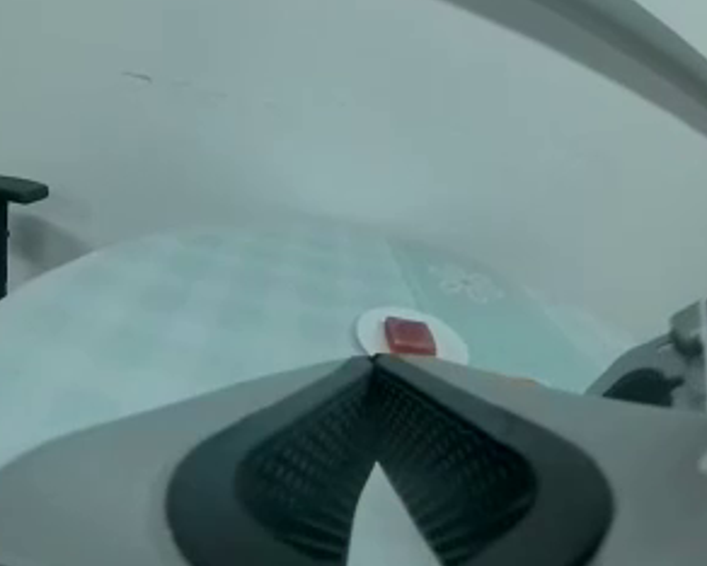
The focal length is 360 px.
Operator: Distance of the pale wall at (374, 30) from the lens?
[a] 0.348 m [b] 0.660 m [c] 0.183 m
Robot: [b] 0.660 m
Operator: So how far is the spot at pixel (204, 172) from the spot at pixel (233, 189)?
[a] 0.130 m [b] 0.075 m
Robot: [b] 0.075 m
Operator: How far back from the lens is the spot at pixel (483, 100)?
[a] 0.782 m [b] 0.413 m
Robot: [a] 0.782 m
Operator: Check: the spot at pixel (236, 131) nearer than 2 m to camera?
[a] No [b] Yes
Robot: [b] Yes
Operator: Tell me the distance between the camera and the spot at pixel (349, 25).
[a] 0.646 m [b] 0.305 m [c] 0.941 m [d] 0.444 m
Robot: [a] 0.646 m
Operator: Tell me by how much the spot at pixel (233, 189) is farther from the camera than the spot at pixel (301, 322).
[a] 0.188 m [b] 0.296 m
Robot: [b] 0.296 m
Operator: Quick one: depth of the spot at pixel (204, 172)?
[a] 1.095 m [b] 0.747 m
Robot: [b] 0.747 m
